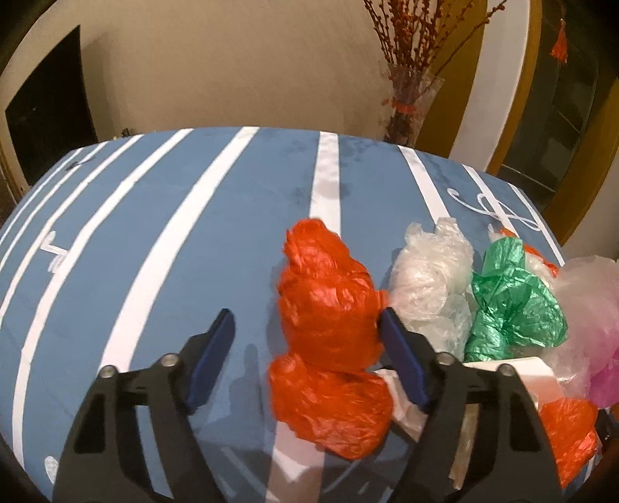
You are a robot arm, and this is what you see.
what depth is the looped white scribble located at <489, 205> at
(in centimetres)
That's 26.7 cm.
Which one is less deep in the scene, the blue tablecloth located at <174, 240> or the knotted orange plastic bag located at <329, 310>?
The knotted orange plastic bag.
Report the depth value at point <278, 295>. (in centimetres)
The camera is 16.0 cm from point <278, 295>.
What's the range from the camera to point <255, 411>, in centimetres?
About 10.9 cm.
distance camera point <472, 273>
(in centimetres)
The depth is 14.8 cm.
which one is more distant point <201, 168> or point <141, 146>
Point <141, 146>, I'd say.
Based on this photo, what's the distance between the knotted orange plastic bag located at <329, 310> and the looped white scribble located at <489, 205>, in centimetres?
Around 31.7 cm, point to point.
distance from camera to point <212, 120>, in centimetres?
Roughly 72.4 cm from the viewpoint.
